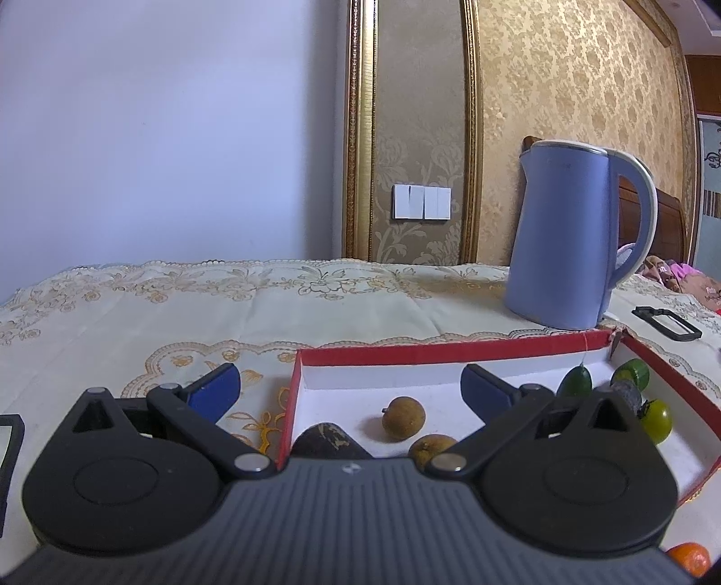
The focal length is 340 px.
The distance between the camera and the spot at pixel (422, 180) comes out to 0.85 m.
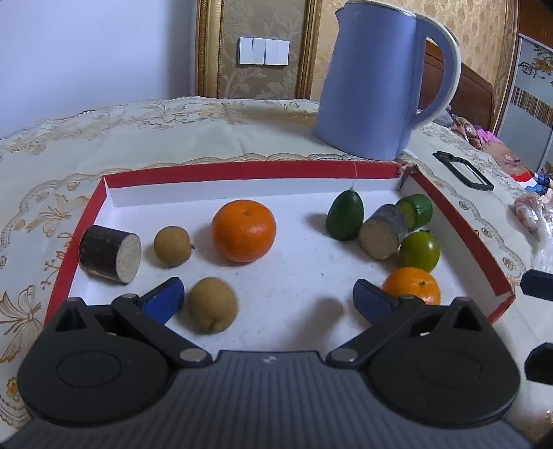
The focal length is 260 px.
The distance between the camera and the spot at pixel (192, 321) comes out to 0.14 m.
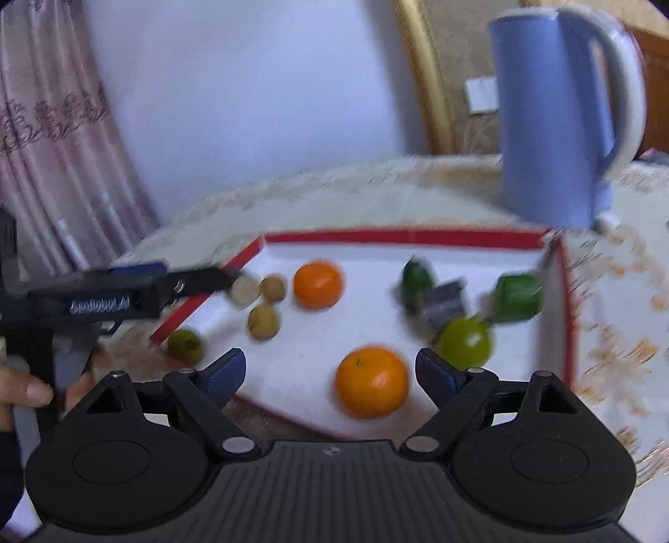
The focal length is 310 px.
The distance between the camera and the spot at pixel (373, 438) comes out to 0.16 m.
